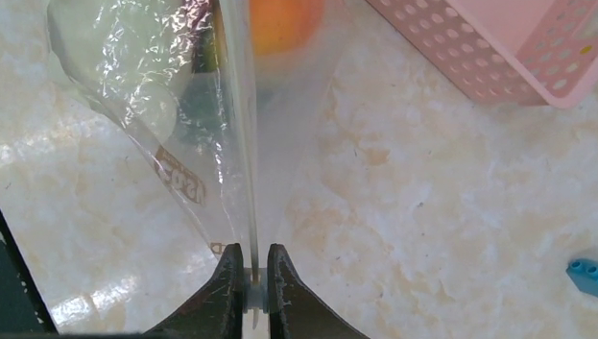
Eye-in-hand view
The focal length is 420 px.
Give me the range from the camera to the bag near (153, 69). [cm] Leave out the unit.
14.3
how about pixel (34, 257), is it farther than 66cm from the camera
Write 1 for yes and 0 for no.
0
From where the camera stands, is pixel (142, 60) or pixel (325, 100) closer?
pixel (142, 60)
